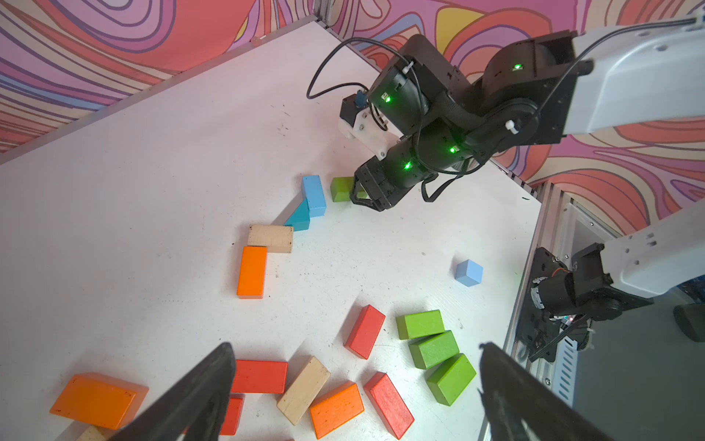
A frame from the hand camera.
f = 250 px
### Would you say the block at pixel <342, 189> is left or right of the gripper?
left

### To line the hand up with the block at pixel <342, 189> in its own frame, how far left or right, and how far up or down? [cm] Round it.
2 to the left, then 6 down

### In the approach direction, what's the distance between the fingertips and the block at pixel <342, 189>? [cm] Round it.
32

